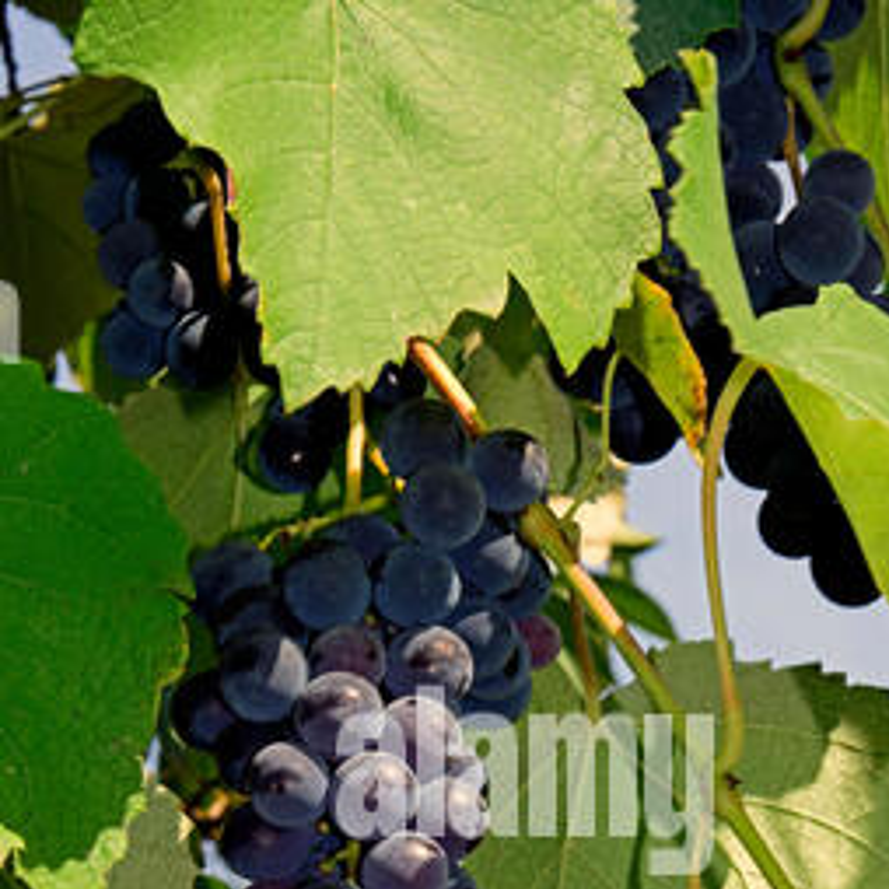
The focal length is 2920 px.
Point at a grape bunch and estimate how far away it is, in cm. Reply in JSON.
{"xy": [369, 726], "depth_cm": 50.6}
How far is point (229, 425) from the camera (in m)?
0.62
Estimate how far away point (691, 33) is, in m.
0.54
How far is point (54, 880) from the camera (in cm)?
49.4
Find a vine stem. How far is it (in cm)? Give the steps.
Location: (715, 568)
Edge pixels: (726, 771), (736, 365)
Apparent size = sqrt((736 - 726)**2 + (771 - 365)**2) = 406 px
Actual size ~ 7.6 cm
Distance from the camera = focal length * actual size / apparent size = 2920 * 7.6 / 406 = 54.7 cm
